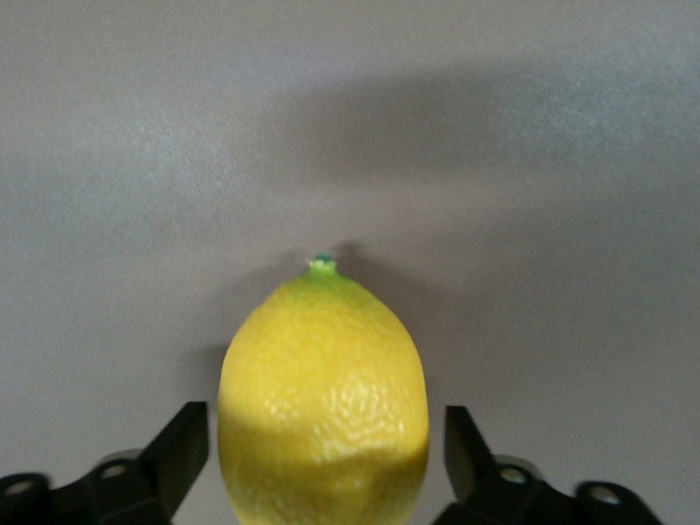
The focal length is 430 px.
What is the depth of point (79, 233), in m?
0.145
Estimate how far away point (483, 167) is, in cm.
14.1
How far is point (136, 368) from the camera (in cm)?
15.9
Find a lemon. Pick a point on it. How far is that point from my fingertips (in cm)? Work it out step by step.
Where the fingertips would meet: pixel (326, 427), depth ~ 16.4 cm
Lemon: pixel (324, 404), depth ~ 10.6 cm
Forward = object depth - fingertip depth = 10.6 - 16.4 = -5.8 cm
Right of the fingertips ~ 0.3 cm
Down from the fingertips ~ -2.8 cm
Total distance = sqrt(forward**2 + right**2 + down**2) = sqrt((-5.8)**2 + 0.3**2 + (-2.8)**2) = 6.4 cm
